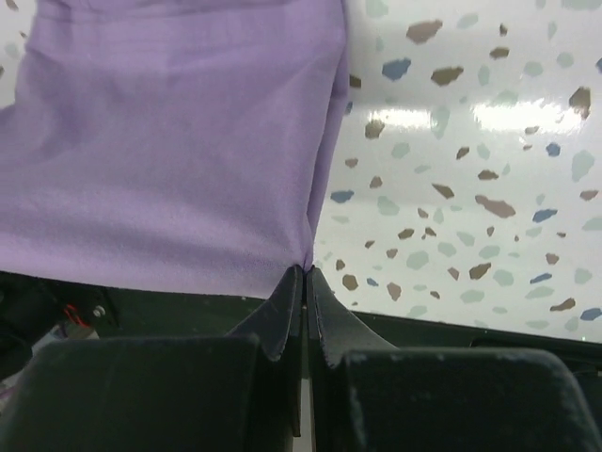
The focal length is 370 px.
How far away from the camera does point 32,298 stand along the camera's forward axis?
43.9 cm

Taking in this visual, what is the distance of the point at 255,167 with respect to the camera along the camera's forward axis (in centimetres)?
21.0

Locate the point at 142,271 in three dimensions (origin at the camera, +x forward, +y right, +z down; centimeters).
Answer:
(16.1, -7.3, 1.7)

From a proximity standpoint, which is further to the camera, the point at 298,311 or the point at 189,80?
the point at 189,80

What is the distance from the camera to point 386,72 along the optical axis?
244 millimetres

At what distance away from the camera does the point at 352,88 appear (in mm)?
255

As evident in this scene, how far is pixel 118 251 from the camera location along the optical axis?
6.45 inches

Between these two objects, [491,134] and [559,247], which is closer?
[491,134]

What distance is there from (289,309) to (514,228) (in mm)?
241

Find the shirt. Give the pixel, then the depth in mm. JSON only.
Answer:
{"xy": [180, 141], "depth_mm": 229}

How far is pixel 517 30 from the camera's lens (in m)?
0.21

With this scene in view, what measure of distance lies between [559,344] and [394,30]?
29.3 centimetres

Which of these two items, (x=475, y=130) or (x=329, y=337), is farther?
(x=475, y=130)

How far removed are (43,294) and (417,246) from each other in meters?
0.44

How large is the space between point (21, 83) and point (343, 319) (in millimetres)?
308

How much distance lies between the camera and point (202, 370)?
0.03 meters

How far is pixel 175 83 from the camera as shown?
0.25m

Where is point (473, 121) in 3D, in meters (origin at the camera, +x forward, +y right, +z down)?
(0.246, 0.110, -0.074)
